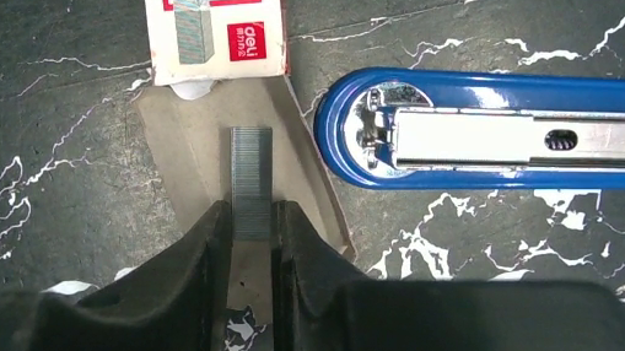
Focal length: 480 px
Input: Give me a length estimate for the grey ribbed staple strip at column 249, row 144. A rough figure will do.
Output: 4 cm
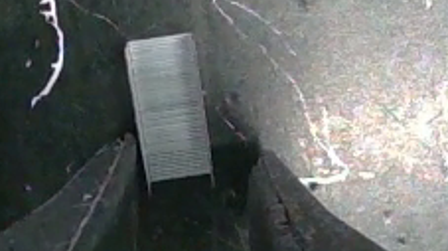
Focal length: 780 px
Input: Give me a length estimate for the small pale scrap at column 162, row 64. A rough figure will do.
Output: 3 cm
